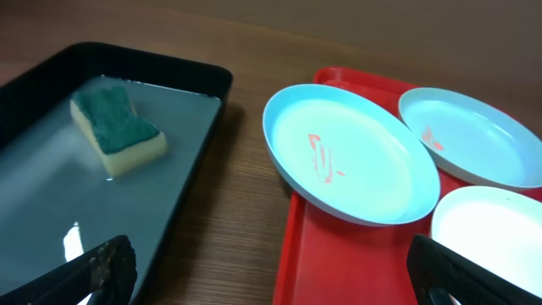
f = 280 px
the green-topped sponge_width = 0.045 m
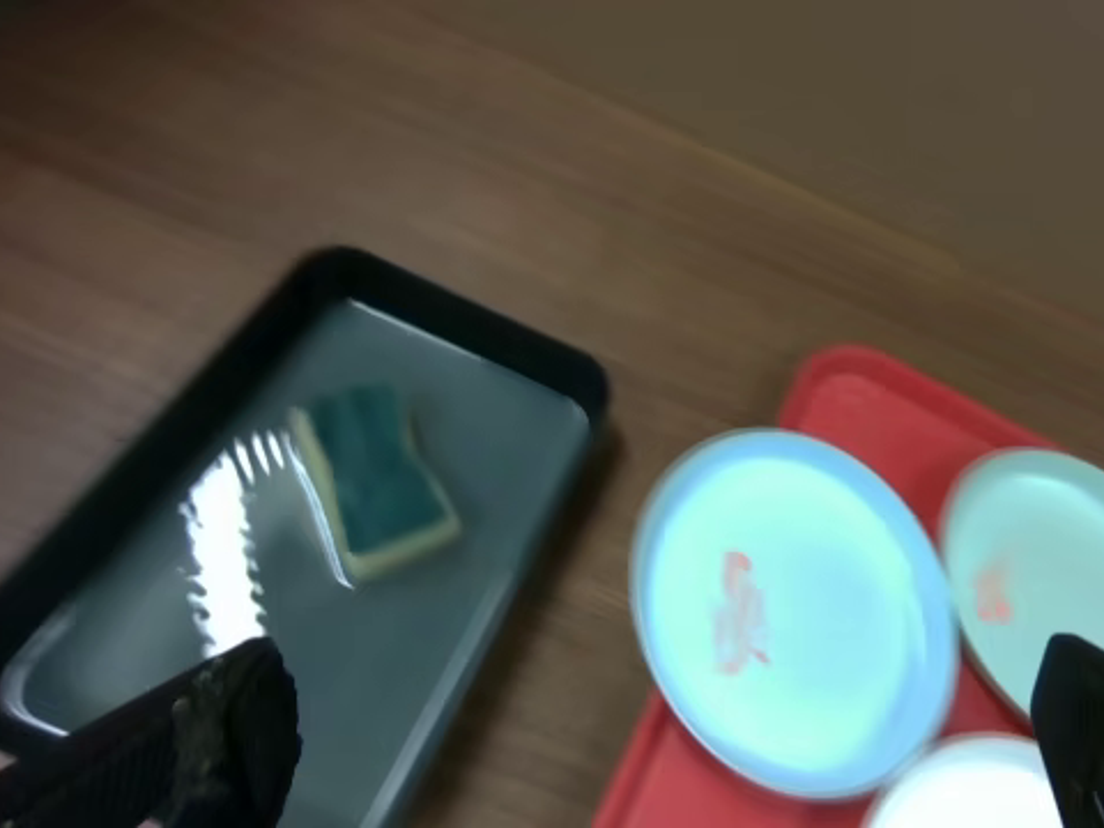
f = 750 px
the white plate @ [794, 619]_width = 0.184 m
